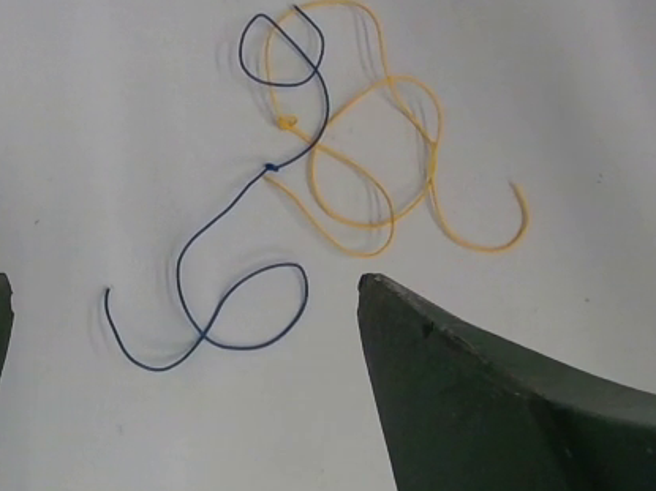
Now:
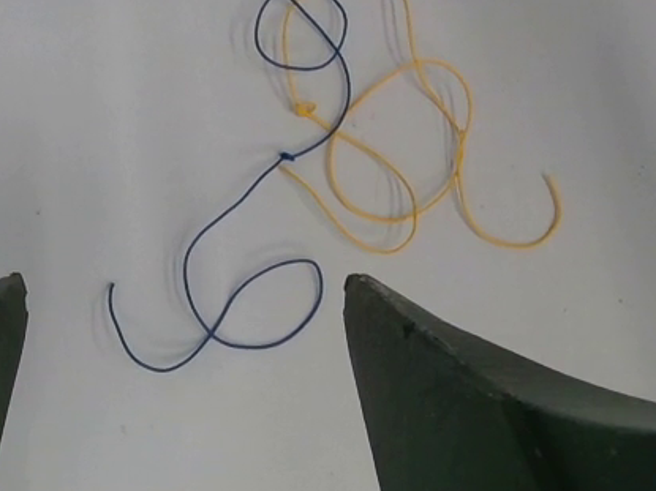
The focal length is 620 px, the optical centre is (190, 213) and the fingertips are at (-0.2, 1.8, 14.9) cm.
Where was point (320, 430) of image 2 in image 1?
[311, 427]
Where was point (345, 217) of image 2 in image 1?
[327, 223]
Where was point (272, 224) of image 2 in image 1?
[259, 231]
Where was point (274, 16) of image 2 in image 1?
[256, 38]
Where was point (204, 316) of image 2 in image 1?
[197, 318]
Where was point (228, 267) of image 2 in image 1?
[218, 272]
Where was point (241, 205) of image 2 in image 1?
[229, 213]
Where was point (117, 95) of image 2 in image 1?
[108, 111]
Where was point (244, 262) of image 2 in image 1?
[233, 267]
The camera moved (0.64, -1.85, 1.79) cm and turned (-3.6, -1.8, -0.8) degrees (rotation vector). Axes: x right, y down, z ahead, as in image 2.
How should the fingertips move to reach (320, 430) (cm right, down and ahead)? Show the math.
In image 1: (311, 427)
Lens distortion: small
With the camera's turn undone = (311, 427) rotated by (3.6, 1.8, 0.8) degrees = (326, 387)
Disparity in y = 387 - 430 = -43 px
Pixels from centre = 387 - 213 = 174 px
Depth = (focal length × move down - pixels from centre × move ahead) / disparity = (620 × (-1.85) - 174 × 1.79) / (-43) = (-1147 - 311.46) / (-43) = -1458.46 / (-43) = 33.9 cm
Right of the camera = (x - centre x) × depth / focal length = (320 - 190) × 33.9 / 620 = 7.1 cm
Down from the camera = (y - centre y) × depth / focal length = (430 - 213) × 33.9 / 620 = 11.9 cm
From the fingertips = (right, down, depth) - fingertips = (7.1, 11.9, 33.9) - (-0.2, 1.8, 14.9) = (7.3, 10.1, 19.0) cm
Would the fingertips close on that exact spot? no
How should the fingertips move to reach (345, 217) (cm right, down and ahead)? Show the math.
In image 1: (327, 223)
Lens distortion: small
With the camera's turn undone = (327, 223) rotated by (3.6, 1.8, 0.8) degrees = (348, 186)
Disparity in y = 186 - 217 = -31 px
Pixels from centre = 186 - 213 = -27 px
Depth = (focal length × move down - pixels from centre × move ahead) / disparity = (620 × (-1.85) - (-27) × 1.79) / (-31) = (-1147 - (-48.33)) / (-31) = -1098.67 / (-31) = 35.4 cm
Right of the camera = (x - centre x) × depth / focal length = (345 - 190) × 35.4 / 620 = 8.8 cm
Down from the camera = (y - centre y) × depth / focal length = (217 - 213) × 35.4 / 620 = 0.2 cm
From the fingertips = (right, down, depth) - fingertips = (8.8, 0.2, 35.4) - (-0.2, 1.8, 14.9) = (9.0, -1.6, 20.5) cm
Would the fingertips close on that exact spot? no
